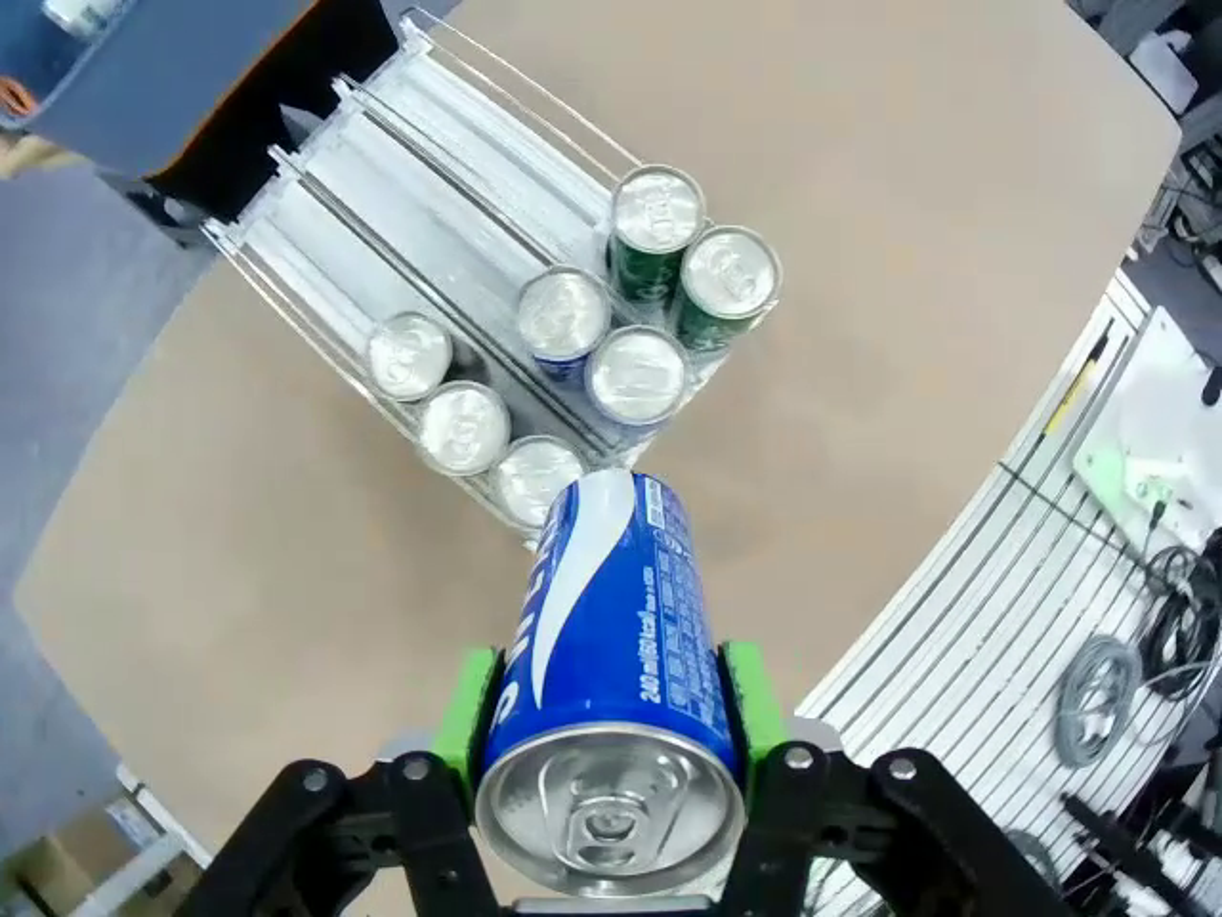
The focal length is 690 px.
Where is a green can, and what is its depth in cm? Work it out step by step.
Location: (732, 268)
Opposite edges: (685, 254), (756, 324)
Apparent size = sqrt((756 - 685)^2 + (324 - 254)^2) = 100 px
True size: about 5.3 cm
Distance from the camera = focal length * true size / apparent size = 690 * 5.3 / 100 = 36.6 cm
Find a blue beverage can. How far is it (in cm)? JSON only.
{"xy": [608, 797], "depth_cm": 10.8}
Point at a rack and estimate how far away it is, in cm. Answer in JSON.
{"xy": [440, 191], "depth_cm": 49.1}
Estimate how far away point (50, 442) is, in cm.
138.1
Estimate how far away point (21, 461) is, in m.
1.38
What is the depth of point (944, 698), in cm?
62.0
